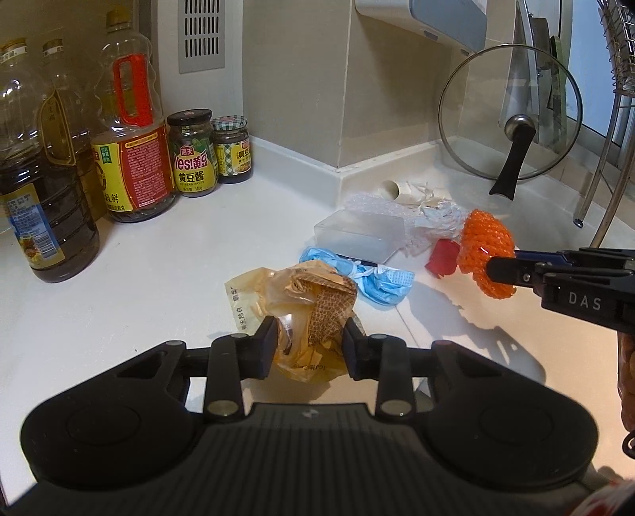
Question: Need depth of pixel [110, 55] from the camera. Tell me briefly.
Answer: About 23.4 cm from the camera.

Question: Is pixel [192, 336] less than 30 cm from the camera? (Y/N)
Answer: Y

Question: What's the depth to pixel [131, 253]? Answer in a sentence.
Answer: I'd estimate 31.2 cm.

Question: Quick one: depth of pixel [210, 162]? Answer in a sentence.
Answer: It's 40.1 cm away.

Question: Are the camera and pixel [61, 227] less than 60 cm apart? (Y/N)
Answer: Y

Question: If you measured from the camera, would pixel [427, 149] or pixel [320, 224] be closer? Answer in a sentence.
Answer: I'd say pixel [320, 224].

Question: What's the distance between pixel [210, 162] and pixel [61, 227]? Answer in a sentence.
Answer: I get 23.2 cm.

